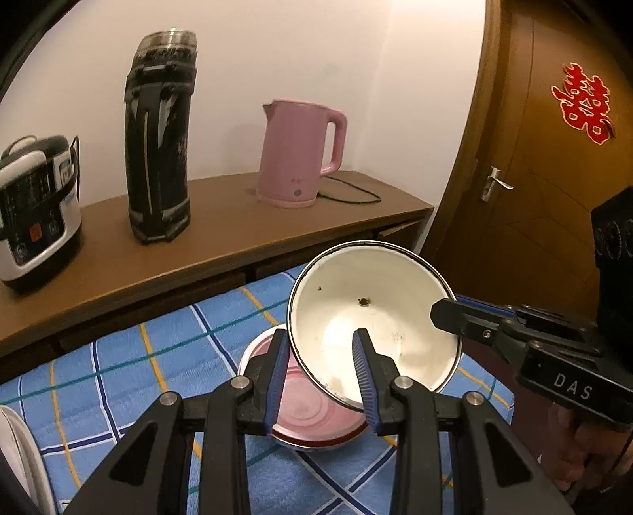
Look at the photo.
Q: Depth-wise, which is further back, the blue checked cloth @ [158, 356] or the white enamel bowl @ [395, 317]? Answer in a sentence.
A: From the camera's viewpoint, the farther of the blue checked cloth @ [158, 356] and the white enamel bowl @ [395, 317] is the blue checked cloth.
Q: What margin of depth does the surface at [123, 246] have over the pink bowl @ [312, 411]? Use cm. No need to be exact. Answer in a sentence.
A: Measured from the camera, the surface at [123, 246] sits behind the pink bowl @ [312, 411] by 8 centimetres.
Q: Which one is more in the foreground, the surface at [298, 284] or the surface at [405, 289]? Answer in a sentence.
A: Of the surface at [405, 289] and the surface at [298, 284], the one nearer the lens is the surface at [298, 284].
Q: Tell me how far into the scene the surface at [212, 182] sits, measured from the camera. Use cm. No need to be exact. Answer in a sentence.
A: Along the camera's viewing axis, the surface at [212, 182] is 58 centimetres out.
Q: Is the surface at [328, 308] more in the foreground than the surface at [476, 384]? (yes/no)
A: Yes
Q: Report the depth value at the surface at [312, 306]. Use cm. No need to be exact. Answer in a sentence.
A: The surface at [312, 306] appears at a camera distance of 17 centimetres.
